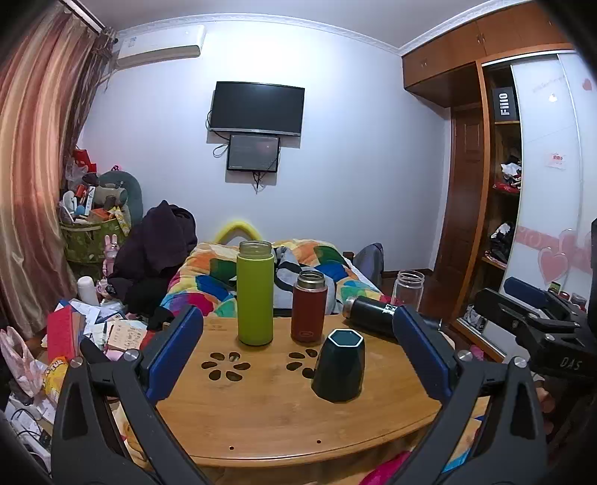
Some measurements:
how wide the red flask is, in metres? The width across the red flask works out to 0.06 m.
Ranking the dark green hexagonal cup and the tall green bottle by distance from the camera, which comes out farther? Comparing how far the dark green hexagonal cup and the tall green bottle are from the camera, the farther is the tall green bottle.
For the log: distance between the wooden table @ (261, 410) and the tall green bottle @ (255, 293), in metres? Between the wooden table and the tall green bottle, the distance is 0.18 m.
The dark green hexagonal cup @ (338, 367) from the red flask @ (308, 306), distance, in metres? A string stretched from the dark green hexagonal cup to the red flask would measure 0.14 m.
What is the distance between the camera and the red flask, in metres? From the viewpoint of this photo, the red flask is 0.38 m away.
